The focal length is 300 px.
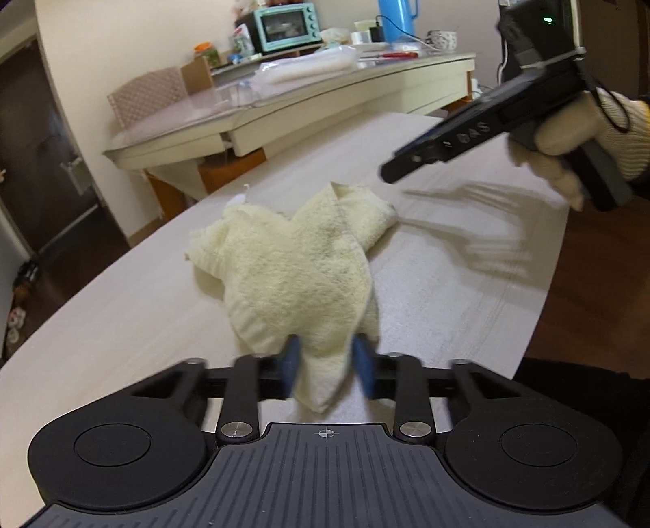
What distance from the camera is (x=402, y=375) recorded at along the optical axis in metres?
0.089

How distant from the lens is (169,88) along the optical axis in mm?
1300

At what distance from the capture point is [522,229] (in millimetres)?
219

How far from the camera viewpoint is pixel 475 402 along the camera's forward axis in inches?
2.59

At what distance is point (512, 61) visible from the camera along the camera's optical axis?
75.5 cm

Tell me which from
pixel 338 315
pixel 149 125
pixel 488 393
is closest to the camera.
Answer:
pixel 488 393

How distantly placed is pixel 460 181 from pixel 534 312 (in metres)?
0.175

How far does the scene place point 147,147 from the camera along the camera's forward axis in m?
0.395

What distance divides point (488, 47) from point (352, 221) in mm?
1182

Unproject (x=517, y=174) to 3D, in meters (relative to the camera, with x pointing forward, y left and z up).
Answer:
(0.282, -0.217, 0.106)

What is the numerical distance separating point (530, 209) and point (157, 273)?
372 millimetres

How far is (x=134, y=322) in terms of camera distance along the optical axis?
0.752 ft

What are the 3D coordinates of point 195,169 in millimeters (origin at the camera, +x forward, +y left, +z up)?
(448, 214, 162)

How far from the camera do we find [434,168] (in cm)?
31.9

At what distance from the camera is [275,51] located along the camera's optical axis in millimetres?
1450

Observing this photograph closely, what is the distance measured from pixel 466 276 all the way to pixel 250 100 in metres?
0.375

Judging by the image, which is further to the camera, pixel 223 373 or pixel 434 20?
pixel 434 20

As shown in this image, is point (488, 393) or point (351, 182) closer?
point (488, 393)

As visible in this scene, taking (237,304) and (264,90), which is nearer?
(237,304)

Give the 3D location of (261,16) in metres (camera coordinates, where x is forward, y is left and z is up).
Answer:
(1.273, 0.369, 1.453)

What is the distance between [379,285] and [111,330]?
0.241 m

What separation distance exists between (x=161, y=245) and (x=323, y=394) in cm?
26.9

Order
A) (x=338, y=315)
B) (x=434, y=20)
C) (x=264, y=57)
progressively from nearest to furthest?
1. (x=338, y=315)
2. (x=434, y=20)
3. (x=264, y=57)
